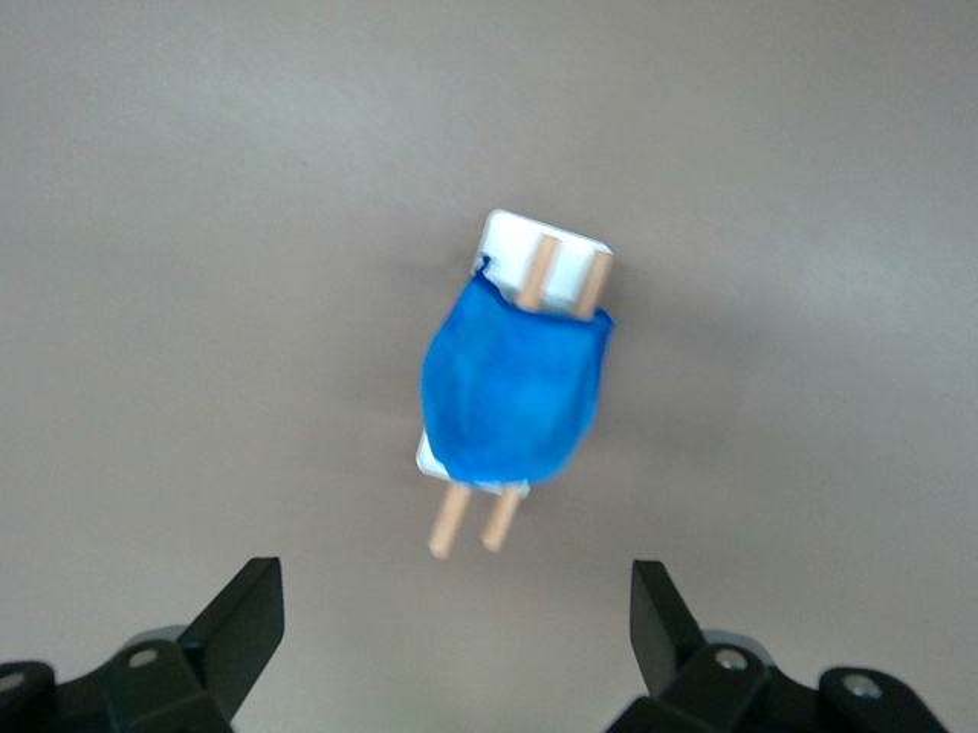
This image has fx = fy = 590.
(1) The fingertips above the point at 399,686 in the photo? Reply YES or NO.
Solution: YES.
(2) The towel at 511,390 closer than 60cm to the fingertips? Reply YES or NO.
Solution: YES
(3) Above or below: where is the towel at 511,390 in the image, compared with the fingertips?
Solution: The towel at 511,390 appears above the fingertips in the image.
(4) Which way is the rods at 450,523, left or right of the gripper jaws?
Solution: Left, that's it.
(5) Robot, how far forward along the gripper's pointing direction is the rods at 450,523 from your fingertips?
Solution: Roughly 10.2in ahead of the tips.
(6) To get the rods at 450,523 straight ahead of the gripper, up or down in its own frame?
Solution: The gripper should go down.
